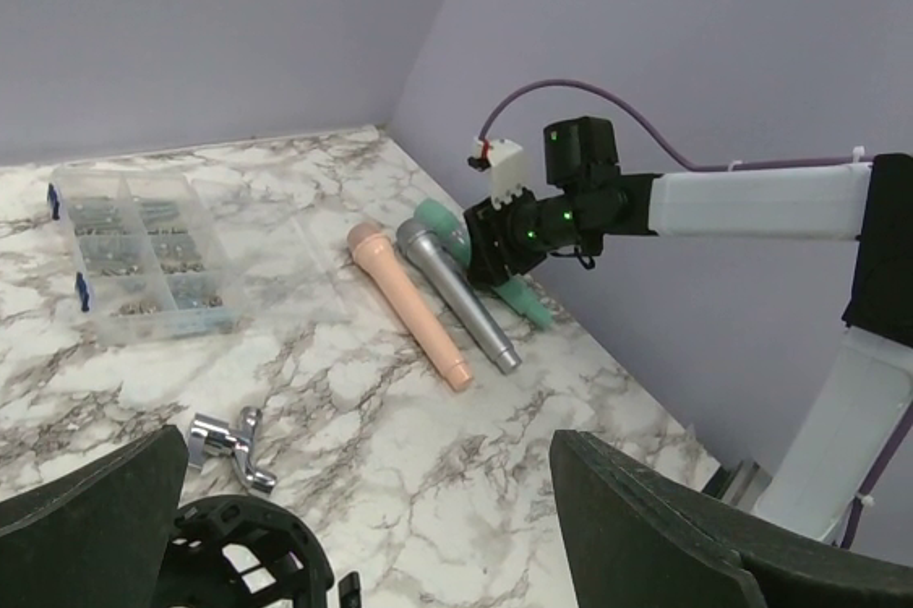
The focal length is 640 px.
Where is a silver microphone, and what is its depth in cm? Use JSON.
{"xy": [417, 242], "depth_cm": 79.1}
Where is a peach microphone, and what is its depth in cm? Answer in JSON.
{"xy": [370, 247], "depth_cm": 74.0}
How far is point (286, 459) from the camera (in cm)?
56.1
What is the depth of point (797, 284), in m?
0.738
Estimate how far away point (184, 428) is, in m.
0.538
